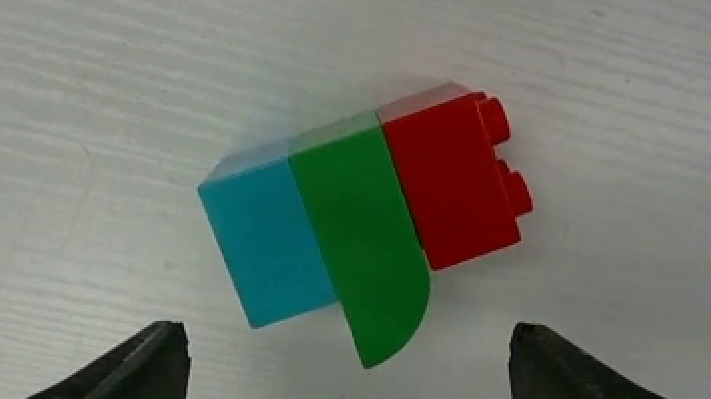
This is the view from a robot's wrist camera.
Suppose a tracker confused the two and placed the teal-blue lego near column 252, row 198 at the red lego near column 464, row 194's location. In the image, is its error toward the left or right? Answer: right
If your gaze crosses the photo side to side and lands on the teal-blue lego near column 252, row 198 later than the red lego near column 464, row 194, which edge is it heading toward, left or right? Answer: left
